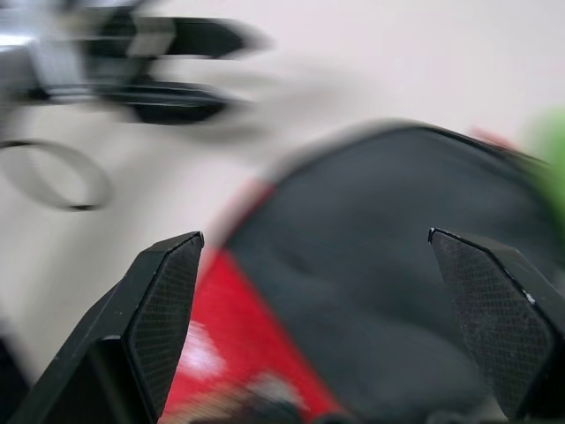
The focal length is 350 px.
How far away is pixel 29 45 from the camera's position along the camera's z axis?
0.21m

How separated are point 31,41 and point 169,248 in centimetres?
21.7

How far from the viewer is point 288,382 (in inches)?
7.34

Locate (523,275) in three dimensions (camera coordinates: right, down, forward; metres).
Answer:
(0.049, 0.013, 0.069)

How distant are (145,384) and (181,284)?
0.03 meters

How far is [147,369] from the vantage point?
64 mm

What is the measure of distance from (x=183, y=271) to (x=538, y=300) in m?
0.07

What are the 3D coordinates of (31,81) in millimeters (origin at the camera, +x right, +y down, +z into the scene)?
(-159, -84, 221)

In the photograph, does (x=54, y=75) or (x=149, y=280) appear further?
(x=54, y=75)

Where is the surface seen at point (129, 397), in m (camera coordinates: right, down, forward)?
(-0.027, 0.034, 0.062)

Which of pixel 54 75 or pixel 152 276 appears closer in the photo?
pixel 152 276

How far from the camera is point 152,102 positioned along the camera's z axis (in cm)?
23.6

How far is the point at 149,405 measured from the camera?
0.07 m

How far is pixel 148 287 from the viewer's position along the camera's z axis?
68 millimetres

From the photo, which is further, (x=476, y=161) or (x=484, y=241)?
(x=476, y=161)

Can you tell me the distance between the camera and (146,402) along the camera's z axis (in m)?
0.06

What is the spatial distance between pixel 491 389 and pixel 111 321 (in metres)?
0.08

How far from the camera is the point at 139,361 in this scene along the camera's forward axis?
0.06 meters

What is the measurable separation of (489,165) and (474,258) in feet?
0.57

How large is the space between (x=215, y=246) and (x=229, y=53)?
14.2 centimetres

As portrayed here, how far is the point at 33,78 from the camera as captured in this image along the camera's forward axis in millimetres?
220
